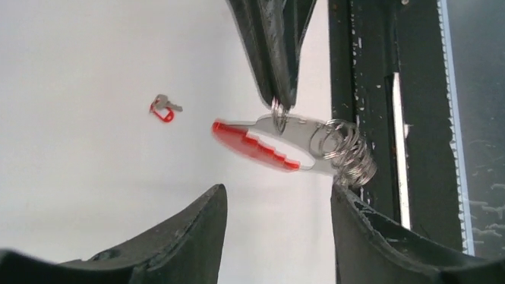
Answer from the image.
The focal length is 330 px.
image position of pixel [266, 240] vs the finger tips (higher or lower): lower
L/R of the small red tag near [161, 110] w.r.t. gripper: left
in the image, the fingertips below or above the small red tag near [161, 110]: below
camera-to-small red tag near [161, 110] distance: 0.527 m
